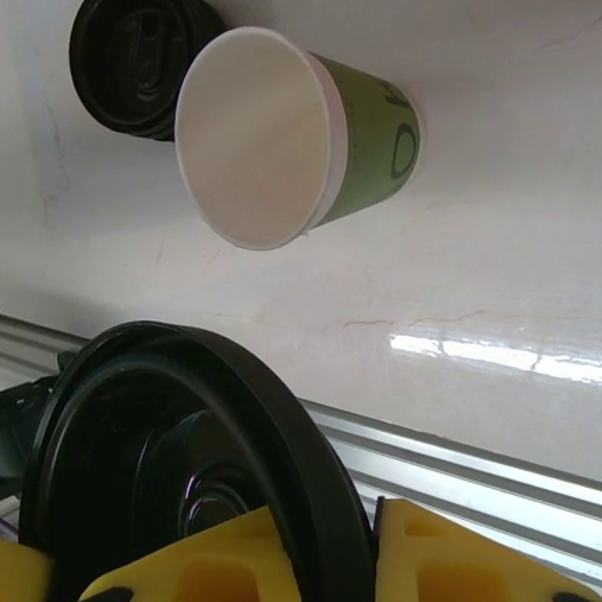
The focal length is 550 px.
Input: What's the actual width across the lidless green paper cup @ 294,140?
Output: ~0.109 m
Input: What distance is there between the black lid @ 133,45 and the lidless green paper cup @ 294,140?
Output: ~0.128 m
